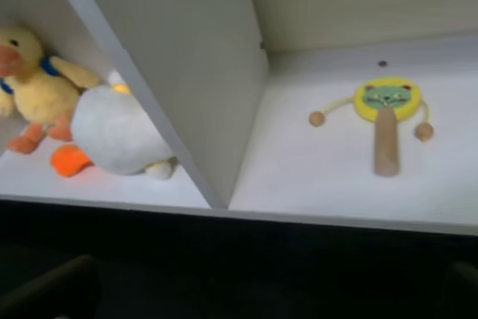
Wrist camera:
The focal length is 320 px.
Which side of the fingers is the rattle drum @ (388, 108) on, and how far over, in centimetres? 10.1 centimetres to the right
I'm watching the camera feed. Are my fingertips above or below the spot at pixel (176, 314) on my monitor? above
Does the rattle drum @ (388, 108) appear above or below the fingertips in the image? above
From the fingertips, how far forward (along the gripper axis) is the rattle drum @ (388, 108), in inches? 6.7 inches
